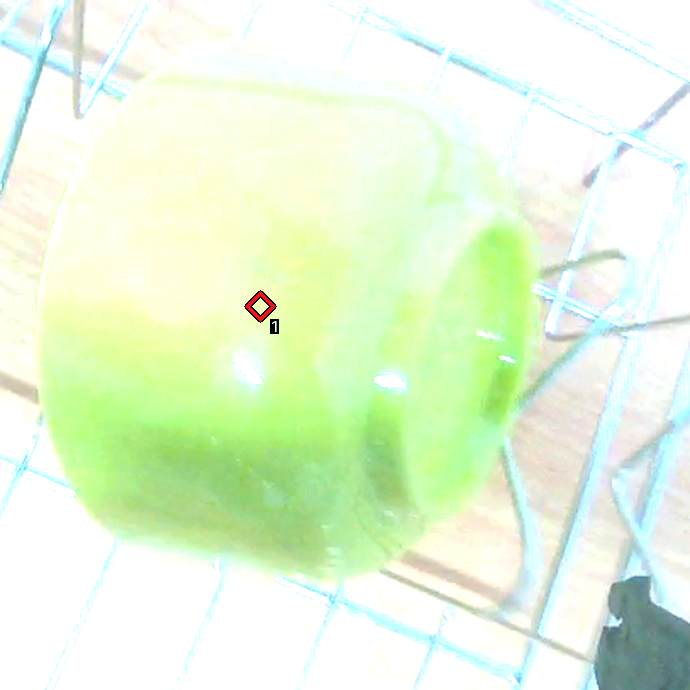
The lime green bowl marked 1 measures 9.2 centimeters across.
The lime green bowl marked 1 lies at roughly 9.7 centimeters from the camera.
